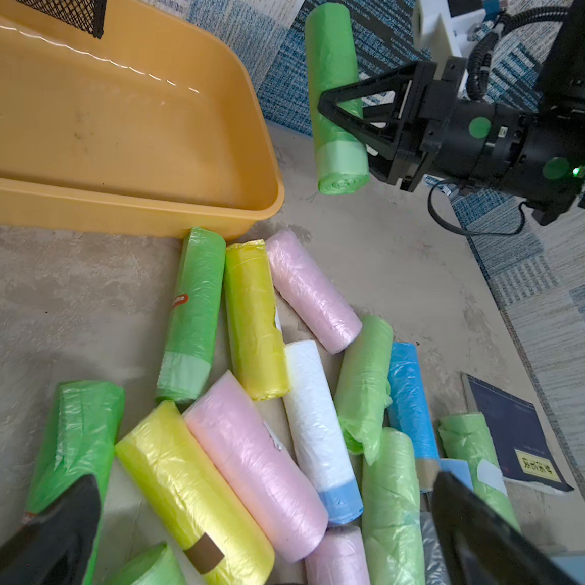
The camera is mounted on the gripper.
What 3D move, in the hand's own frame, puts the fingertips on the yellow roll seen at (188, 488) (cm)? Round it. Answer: The gripper should go 5cm to the left, 11cm down and 8cm forward.
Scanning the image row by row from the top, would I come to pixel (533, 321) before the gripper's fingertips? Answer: Yes.
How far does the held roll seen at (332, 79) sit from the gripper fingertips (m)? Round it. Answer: Around 0.30m to the held roll seen at (332, 79).
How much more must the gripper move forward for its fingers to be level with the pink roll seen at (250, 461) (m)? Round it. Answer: Still 0.10m.
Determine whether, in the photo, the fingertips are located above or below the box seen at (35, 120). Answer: In the photo, the fingertips are below the box seen at (35, 120).
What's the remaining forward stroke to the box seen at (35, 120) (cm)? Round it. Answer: 28cm.
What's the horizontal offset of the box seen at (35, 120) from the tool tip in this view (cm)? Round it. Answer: Just about 21cm to the left.
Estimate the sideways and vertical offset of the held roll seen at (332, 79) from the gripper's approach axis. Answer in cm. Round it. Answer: The sideways and vertical offset from the gripper's axis to the held roll seen at (332, 79) is 6cm to the right and 11cm up.
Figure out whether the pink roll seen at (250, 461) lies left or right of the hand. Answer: Pretty sure it's left.
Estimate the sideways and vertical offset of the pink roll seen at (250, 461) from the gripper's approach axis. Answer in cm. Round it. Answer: Aligning the claw with the pink roll seen at (250, 461) in the gripper frame takes 1cm to the left and 12cm down.
